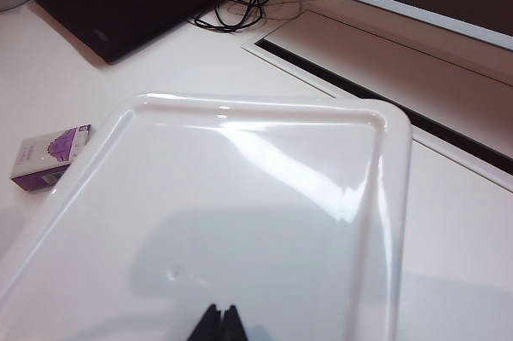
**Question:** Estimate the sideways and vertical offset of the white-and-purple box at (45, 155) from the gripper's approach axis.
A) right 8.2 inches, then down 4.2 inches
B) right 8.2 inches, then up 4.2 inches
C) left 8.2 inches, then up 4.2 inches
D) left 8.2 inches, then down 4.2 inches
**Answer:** D)

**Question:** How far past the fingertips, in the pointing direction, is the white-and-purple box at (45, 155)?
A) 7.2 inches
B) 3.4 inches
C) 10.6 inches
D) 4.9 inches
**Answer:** C)

